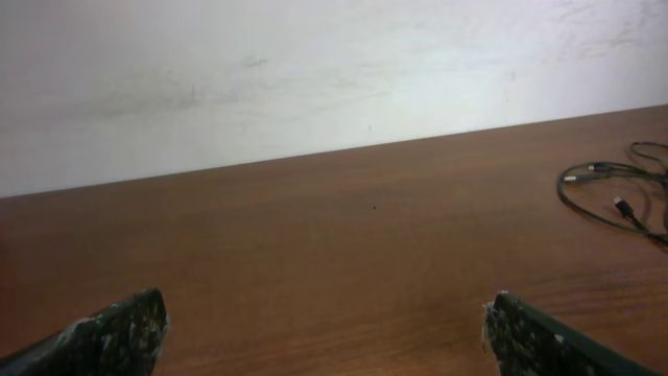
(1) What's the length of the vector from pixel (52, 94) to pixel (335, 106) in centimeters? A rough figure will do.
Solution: Approx. 45 centimetres.
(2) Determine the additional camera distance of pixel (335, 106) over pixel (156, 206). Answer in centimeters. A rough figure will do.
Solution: Approx. 8 centimetres.
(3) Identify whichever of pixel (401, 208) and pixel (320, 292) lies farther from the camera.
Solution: Pixel (401, 208).
